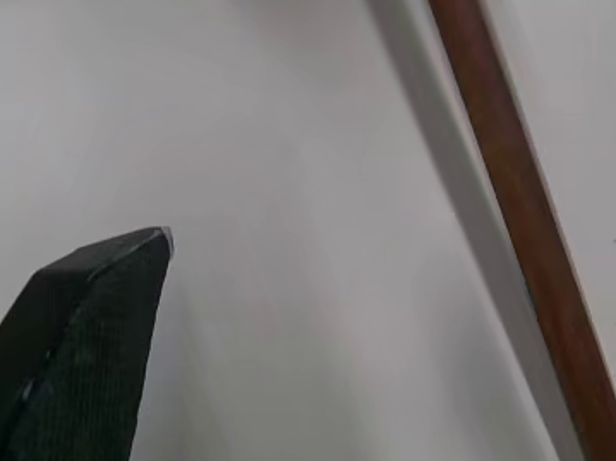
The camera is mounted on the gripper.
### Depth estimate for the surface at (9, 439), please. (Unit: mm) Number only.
59

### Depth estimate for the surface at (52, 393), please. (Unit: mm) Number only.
66

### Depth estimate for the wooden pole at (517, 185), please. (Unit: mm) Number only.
151

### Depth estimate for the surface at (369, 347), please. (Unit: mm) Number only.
165

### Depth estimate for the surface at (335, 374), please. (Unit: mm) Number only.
160

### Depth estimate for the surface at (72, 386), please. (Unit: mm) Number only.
70

